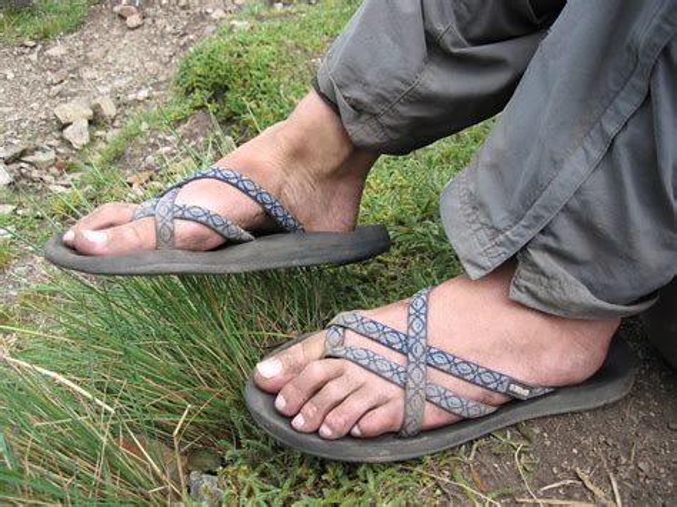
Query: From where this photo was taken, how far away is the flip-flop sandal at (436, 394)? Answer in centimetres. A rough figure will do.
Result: 84 cm.
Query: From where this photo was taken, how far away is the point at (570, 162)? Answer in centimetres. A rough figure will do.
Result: 79 cm.
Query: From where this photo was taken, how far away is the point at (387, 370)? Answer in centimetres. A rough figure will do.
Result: 85 cm.
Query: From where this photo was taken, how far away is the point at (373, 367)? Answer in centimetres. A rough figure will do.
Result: 85 cm.
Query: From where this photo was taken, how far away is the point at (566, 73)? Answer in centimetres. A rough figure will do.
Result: 79 cm.
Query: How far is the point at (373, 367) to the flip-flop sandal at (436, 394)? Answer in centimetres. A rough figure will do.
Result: 5 cm.
